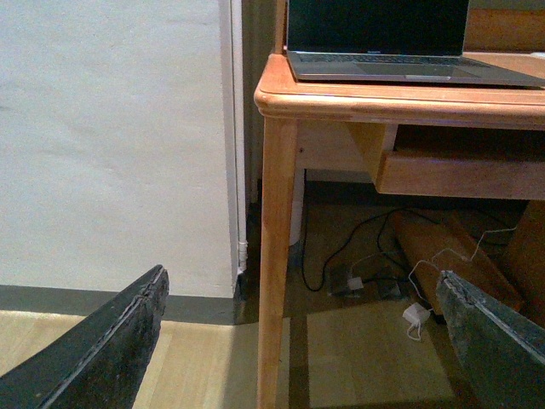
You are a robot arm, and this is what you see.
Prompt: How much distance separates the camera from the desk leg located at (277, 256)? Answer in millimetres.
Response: Maybe 465 millimetres.

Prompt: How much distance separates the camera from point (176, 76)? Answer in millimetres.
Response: Maybe 635 millimetres.

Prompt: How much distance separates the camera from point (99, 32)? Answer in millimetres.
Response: Maybe 598 millimetres.

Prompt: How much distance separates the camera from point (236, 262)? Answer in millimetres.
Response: Maybe 908 millimetres.

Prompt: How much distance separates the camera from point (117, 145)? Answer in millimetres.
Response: Maybe 707 millimetres.

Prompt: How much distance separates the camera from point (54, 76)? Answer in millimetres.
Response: Maybe 638 millimetres.

